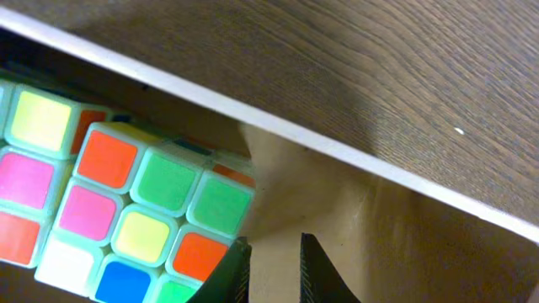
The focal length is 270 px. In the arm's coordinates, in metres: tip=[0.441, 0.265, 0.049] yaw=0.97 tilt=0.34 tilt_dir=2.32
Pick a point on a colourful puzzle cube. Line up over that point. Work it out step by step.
Colourful puzzle cube: at (49, 120)
Spot straight below the gripper: (258, 198)
Offset right in the picture ≈ -0.083 m
Offset up in the picture ≈ 0.045 m
Picture right, in the arm's axes = (cos(yaw), sin(yaw)) = (cos(0.97), sin(0.97)) = (0.565, 0.825)
Picture up, in the arm's axes = (-sin(yaw), cos(yaw)) = (-0.825, 0.565)
Move = offset right × picture right + offset up × picture up = -0.083 × (0.565, 0.825) + 0.045 × (-0.825, 0.565) = (-0.084, -0.043) m
New position = tip + move = (0.441, 0.265) + (-0.084, -0.043) = (0.357, 0.222) m
Length of the move = √((-0.084)² + (-0.043)²) = 0.094 m
Lined up before moving (within 0.02 m)? 0.094 ≥ 0.02, so no
